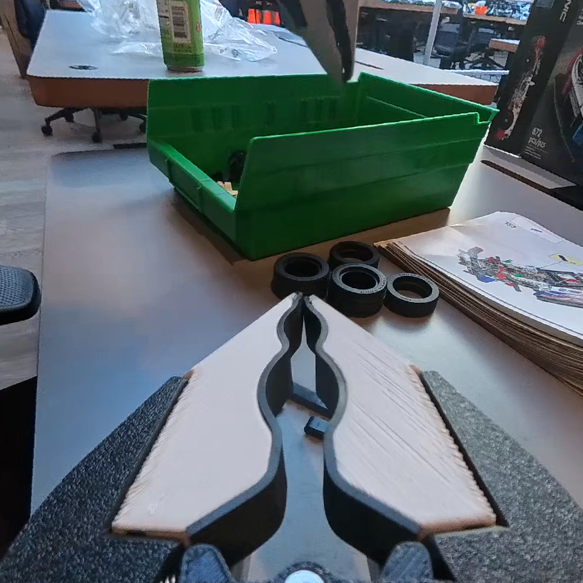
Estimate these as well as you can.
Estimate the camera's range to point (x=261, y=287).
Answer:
32.3 centimeters
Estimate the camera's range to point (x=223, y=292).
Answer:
31.4 centimeters
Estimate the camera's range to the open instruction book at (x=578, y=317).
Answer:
26.0 centimeters
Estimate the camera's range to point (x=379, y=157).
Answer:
35.7 centimeters
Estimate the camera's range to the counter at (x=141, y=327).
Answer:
27.7 centimeters
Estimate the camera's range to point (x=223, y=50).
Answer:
74.1 centimeters
